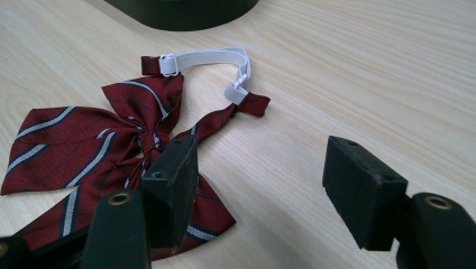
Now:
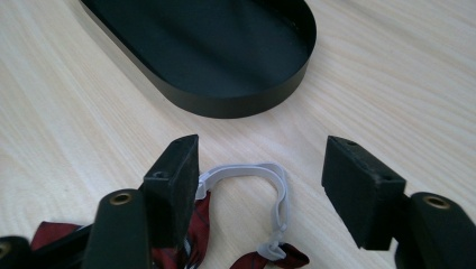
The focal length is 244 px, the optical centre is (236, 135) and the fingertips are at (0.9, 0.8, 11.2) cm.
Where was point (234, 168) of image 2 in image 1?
[202, 53]
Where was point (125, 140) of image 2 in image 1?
[106, 54]
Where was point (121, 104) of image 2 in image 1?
[101, 31]
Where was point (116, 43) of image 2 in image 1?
out of view
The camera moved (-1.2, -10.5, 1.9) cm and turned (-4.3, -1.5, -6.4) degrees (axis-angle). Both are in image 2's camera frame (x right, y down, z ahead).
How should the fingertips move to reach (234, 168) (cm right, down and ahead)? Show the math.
Match in image 1: (202, 53)
Lens distortion: small
Corrected for the turn = (202, 53) rotated by (4.3, 1.5, 6.4) degrees = (218, 29)
Shift in y = 29 - 168 = -139 px
Pixels from centre = 29 - 135 = -106 px
Depth = (focal length × move down - pixels from centre × move ahead) / shift = (244 × (-10.5) - (-106) × 1.9) / (-139) = (-2562 - (-201.4)) / (-139) = -2360.6 / (-139) = 17.0 cm
Right of the camera = (x - centre x) × depth / focal length = (234 - 236) × 17.0 / 244 = -0.1 cm
Down from the camera = (y - centre y) × depth / focal length = (168 - 135) × 17.0 / 244 = 2.3 cm
Offset = (right, down, depth) - fingertips = (-0.1, 2.3, 17.0) - (0.9, 0.8, 11.2) = (-1.0, 1.5, 5.8) cm
Would the fingertips close on that exact spot? no
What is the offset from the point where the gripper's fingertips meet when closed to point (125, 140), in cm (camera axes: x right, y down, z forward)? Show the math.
Match in image 1: (106, 54)
Lens distortion: small
Corrected for the turn = (106, 54) rotated by (4.3, 1.5, 6.4) degrees = (121, 20)
Shift in y = 20 - 140 = -120 px
Pixels from centre = 20 - 135 = -115 px
Depth = (focal length × move down - pixels from centre × move ahead) / shift = (244 × (-10.5) - (-115) × 1.9) / (-120) = (-2562 - (-218.5)) / (-120) = -2343.5 / (-120) = 19.5 cm
Right of the camera = (x - centre x) × depth / focal length = (125 - 236) × 19.5 / 244 = -8.9 cm
Down from the camera = (y - centre y) × depth / focal length = (140 - 135) × 19.5 / 244 = 0.4 cm
Offset = (right, down, depth) - fingertips = (-8.9, 0.4, 19.5) - (0.9, 0.8, 11.2) = (-9.8, -0.4, 8.3) cm
Would the fingertips close on that exact spot? no
